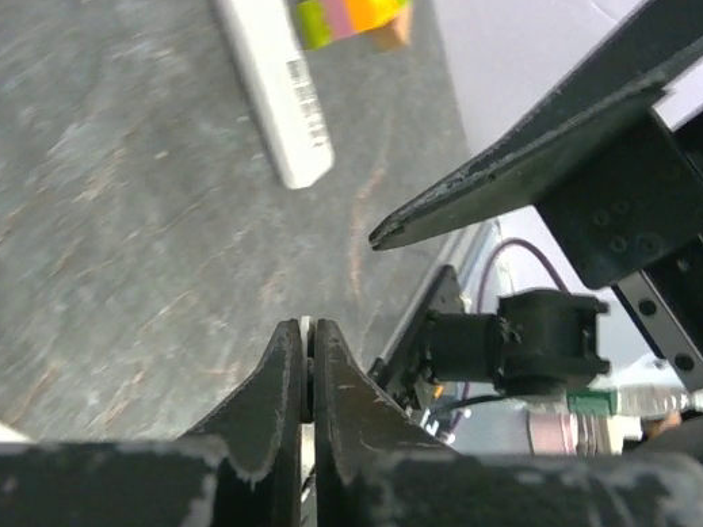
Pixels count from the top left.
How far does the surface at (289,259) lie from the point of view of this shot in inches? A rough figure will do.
15 inches.
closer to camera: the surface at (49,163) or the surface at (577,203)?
The surface at (577,203).
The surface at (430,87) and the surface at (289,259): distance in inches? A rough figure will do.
13 inches.
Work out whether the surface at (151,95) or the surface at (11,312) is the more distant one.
The surface at (151,95).
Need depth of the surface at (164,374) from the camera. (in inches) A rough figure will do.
11 inches.
